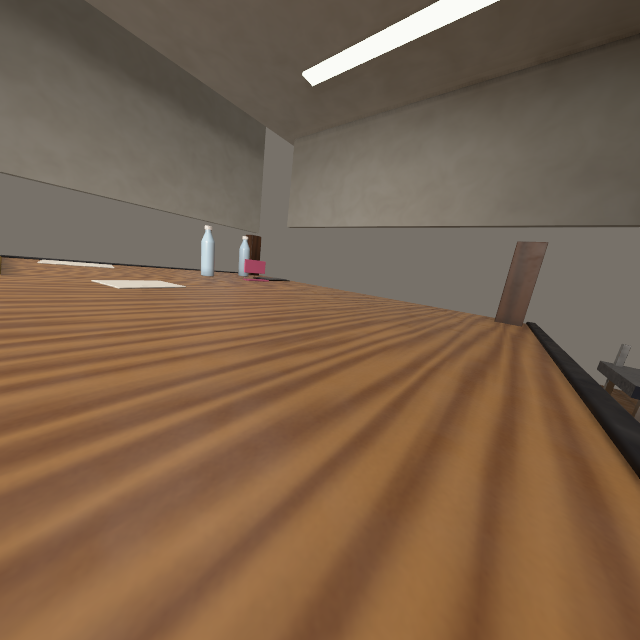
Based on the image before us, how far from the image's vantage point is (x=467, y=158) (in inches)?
112.69

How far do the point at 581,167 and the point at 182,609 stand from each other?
3.798 m

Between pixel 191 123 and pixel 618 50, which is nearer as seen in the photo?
pixel 618 50

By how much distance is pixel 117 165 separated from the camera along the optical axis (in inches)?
158.85

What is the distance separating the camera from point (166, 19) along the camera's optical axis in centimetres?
244.7

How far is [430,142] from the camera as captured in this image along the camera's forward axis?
3.086 meters

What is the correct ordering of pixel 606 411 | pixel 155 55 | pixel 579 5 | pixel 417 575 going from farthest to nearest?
pixel 155 55 > pixel 579 5 > pixel 606 411 > pixel 417 575

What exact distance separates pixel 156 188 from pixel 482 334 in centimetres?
589.5

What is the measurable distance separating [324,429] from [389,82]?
4133 millimetres

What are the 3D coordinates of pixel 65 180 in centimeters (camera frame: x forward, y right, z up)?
(362.5, -392.8, 215.3)

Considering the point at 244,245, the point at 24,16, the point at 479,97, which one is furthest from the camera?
the point at 24,16

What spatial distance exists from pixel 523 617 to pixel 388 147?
4339 millimetres

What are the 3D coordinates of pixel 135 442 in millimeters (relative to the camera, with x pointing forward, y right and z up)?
(137, -107, -71)

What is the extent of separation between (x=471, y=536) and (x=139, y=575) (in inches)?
5.35

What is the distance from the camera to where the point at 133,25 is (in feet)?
8.400

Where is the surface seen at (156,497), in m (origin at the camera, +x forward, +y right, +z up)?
(0.108, -0.075, -0.082)

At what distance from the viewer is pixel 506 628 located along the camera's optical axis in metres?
0.080

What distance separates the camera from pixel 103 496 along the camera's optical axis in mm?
106

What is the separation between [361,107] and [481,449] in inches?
178.17

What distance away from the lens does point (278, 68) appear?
2885 mm

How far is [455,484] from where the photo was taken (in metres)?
0.136

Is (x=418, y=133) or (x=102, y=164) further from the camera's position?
(x=102, y=164)
